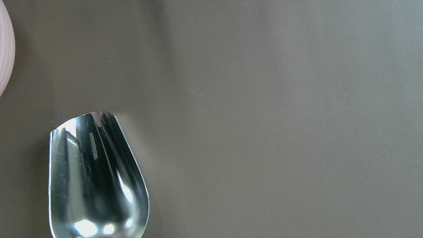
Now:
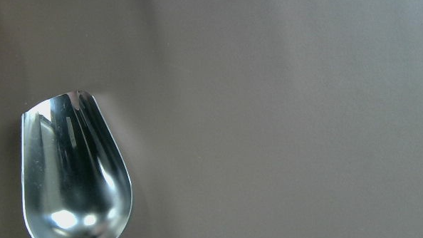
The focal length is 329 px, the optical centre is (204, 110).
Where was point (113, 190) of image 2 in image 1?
[131, 202]
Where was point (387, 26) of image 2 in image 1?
[379, 56]
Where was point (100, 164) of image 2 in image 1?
[119, 177]
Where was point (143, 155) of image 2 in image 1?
[157, 170]
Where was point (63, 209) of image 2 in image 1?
[85, 218]
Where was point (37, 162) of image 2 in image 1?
[62, 175]
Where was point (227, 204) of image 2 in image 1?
[234, 216]
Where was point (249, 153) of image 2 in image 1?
[254, 169]
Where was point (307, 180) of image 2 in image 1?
[308, 195]
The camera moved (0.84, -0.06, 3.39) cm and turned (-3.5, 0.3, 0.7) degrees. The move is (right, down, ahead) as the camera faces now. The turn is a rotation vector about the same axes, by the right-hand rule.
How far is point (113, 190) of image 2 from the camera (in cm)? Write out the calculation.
Match in image 1: (131, 202)
Lens distortion: small
Without the rotation = (131, 202) rotated by (3.5, -0.3, -0.7) degrees = (131, 182)
Disparity in x = 131 − 113 = 18 px
Pixels from centre = 131 − 204 = -73 px
Depth = (focal length × move right − pixels from centre × move ahead) ÷ disparity = (329 × 0.84 − (-73) × 3.39) ÷ 18 = (276.36 − (-247.47)) ÷ 18 = 523.83 ÷ 18 = 29.1 cm
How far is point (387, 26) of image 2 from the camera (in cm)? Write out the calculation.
Match in image 1: (379, 56)
Lens distortion: small
Without the rotation = (379, 56) rotated by (3.5, -0.3, -0.7) degrees = (378, 33)
Disparity in x = 378 − 387 = -9 px, too small to triangulate
Depth ≈ 31.9 cm
